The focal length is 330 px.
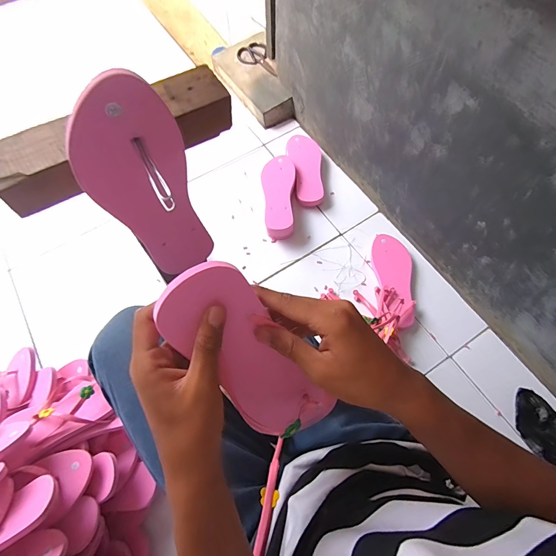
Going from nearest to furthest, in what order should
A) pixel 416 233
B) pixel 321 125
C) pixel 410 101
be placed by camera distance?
pixel 410 101 < pixel 416 233 < pixel 321 125

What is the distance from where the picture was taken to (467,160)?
2.065 ft

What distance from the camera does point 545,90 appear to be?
468mm

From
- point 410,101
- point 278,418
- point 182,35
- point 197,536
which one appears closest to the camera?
point 197,536

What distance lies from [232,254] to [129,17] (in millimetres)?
1249

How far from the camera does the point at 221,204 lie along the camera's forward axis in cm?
94.7

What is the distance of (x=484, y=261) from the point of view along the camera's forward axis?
70.9 cm

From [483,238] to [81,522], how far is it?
2.842 feet

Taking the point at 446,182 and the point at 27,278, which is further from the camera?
the point at 27,278

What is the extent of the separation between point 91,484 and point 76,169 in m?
0.52

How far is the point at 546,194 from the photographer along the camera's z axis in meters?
0.54

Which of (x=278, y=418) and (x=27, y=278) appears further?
(x=27, y=278)

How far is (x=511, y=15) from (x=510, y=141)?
17.1cm

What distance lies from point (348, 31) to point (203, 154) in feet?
1.67

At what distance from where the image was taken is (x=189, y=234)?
15.95 inches

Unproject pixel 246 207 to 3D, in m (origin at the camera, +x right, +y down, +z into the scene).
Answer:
(-0.091, -0.199, 0.947)

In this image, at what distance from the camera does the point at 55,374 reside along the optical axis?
2.238 ft

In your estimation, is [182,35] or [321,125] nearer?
[321,125]

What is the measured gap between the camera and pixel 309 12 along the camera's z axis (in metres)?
0.79

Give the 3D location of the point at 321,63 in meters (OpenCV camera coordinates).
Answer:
(0.109, -0.538, 0.838)

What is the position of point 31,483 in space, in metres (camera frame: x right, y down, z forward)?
(-0.360, 0.300, 0.488)

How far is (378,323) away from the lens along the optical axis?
2.471ft

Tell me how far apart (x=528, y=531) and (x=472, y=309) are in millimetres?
633
